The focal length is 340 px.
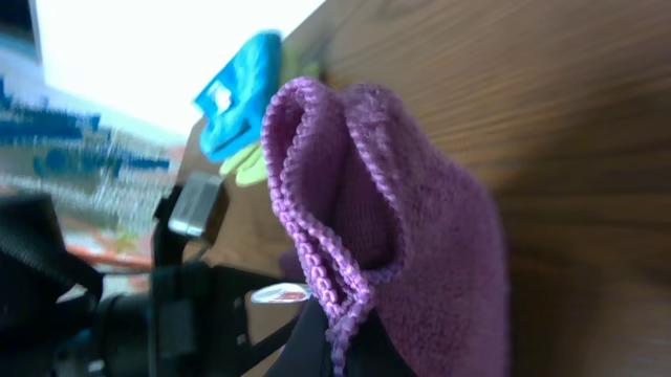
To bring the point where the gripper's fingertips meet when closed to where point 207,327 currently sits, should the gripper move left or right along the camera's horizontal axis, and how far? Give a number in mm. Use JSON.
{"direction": "left", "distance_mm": 70}

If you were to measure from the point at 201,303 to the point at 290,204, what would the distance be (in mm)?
142

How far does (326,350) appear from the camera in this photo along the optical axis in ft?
0.202

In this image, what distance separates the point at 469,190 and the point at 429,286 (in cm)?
4.0

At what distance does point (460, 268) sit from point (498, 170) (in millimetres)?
88

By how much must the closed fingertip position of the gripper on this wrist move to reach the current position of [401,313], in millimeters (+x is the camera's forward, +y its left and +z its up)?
(14, -22, -6)

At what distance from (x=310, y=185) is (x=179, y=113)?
105.2 centimetres

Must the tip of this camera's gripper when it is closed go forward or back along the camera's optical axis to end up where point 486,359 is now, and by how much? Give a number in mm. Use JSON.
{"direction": "forward", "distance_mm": 37}

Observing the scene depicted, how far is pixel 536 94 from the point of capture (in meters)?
0.185

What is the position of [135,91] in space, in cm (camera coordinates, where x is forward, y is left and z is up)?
(94.2, 54.9, 26.6)

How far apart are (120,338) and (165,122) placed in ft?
3.372

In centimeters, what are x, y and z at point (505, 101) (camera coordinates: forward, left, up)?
(19.9, -10.2, 5.0)

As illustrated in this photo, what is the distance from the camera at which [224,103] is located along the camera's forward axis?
16.14 inches

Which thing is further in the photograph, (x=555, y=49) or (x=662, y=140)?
(x=555, y=49)

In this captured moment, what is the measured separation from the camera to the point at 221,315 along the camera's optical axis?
195mm

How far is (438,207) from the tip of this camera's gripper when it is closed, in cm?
5.1

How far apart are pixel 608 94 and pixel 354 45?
0.249 m

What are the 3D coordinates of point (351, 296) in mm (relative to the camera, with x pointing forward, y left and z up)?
(75, -4, -24)

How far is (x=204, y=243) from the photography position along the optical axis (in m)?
0.228

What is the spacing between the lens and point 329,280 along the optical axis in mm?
77

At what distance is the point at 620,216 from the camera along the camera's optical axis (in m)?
0.141

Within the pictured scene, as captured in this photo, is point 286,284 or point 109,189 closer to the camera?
point 286,284

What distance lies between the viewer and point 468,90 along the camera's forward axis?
223 mm

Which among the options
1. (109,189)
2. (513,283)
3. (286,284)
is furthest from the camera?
(109,189)

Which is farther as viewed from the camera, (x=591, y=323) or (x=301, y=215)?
(x=591, y=323)

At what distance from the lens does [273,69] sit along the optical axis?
0.363 metres

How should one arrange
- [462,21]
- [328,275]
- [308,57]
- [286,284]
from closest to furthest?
[328,275], [286,284], [462,21], [308,57]
